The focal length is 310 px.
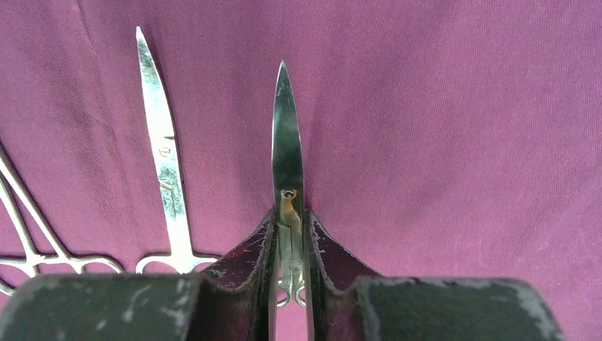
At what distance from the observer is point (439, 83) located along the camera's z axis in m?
0.119

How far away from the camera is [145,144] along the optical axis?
0.128 meters

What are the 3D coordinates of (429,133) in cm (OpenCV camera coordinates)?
(5.4, -1.7, 13.0)

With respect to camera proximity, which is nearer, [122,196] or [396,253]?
[122,196]

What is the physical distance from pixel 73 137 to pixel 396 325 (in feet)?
0.473

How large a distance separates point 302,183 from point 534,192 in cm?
11.3

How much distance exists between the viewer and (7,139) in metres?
0.125

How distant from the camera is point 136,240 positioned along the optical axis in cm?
15.3

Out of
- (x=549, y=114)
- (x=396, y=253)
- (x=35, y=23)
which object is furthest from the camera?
(x=396, y=253)

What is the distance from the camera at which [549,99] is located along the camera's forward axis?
124 millimetres

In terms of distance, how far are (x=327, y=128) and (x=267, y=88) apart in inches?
1.15

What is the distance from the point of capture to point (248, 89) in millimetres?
118

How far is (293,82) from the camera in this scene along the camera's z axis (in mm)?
117

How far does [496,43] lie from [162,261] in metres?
0.179

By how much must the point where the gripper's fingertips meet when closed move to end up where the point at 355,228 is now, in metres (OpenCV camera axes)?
(0.031, 0.007, 0.005)

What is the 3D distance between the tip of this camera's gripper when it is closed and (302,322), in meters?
0.080

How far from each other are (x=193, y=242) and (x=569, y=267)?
0.684 ft

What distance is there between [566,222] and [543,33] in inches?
3.97

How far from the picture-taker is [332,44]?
0.365 feet

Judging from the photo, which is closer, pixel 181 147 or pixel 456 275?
pixel 181 147

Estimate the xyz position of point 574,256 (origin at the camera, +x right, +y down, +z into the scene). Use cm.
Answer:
(15.1, 4.6, 16.8)

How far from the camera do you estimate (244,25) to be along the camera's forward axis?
107 millimetres

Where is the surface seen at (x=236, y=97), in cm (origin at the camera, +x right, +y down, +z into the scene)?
(-2.6, -2.9, 12.0)

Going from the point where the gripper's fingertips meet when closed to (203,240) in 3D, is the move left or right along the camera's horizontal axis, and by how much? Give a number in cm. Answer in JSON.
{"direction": "left", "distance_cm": 4.5}

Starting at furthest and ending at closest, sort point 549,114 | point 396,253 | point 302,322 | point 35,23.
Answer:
point 302,322
point 396,253
point 549,114
point 35,23

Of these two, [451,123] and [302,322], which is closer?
[451,123]

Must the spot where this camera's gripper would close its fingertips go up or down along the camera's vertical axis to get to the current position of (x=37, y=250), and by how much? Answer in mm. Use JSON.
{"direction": "down", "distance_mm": 19}
